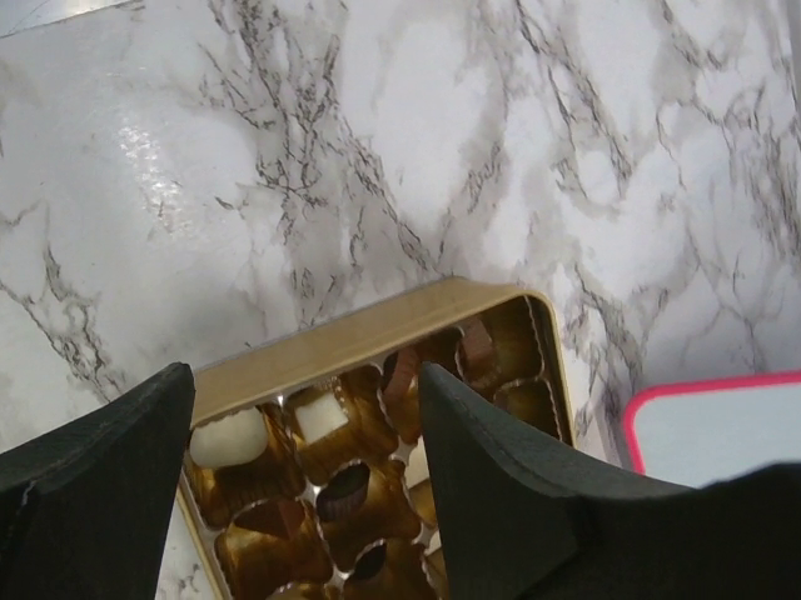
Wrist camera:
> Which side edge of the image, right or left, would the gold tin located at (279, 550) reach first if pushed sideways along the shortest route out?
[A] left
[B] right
[A]
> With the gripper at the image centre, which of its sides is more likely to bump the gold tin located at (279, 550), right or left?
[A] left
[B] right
[A]
